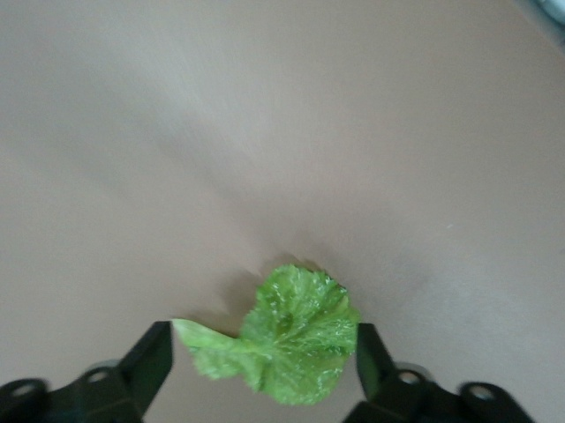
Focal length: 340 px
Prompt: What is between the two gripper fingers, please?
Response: A green leaf

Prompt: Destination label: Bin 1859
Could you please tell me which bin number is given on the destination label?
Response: The destination label gives bin number 1859.

Prompt: camera to the lettuce @ column 283, row 339 distance pls
Tell me briefly.
Response: Roughly 30.2 centimetres.

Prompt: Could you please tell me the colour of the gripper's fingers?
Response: Black

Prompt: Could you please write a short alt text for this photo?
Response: Green leaf between two black gripper fingers

